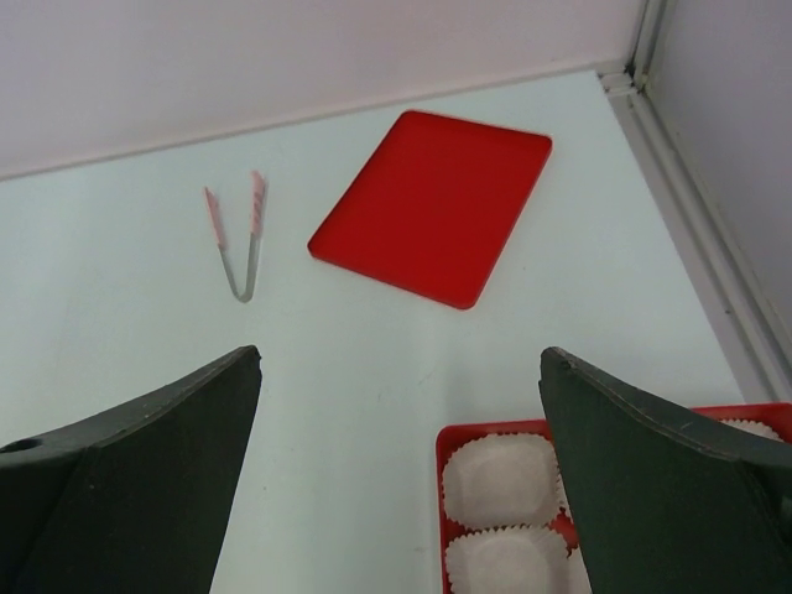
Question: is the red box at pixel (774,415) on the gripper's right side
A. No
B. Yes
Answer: B

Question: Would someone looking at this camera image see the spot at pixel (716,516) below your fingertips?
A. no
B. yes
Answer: B

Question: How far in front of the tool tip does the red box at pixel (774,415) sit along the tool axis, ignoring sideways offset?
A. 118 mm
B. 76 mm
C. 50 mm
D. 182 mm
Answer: B

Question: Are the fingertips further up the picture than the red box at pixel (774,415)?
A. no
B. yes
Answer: B

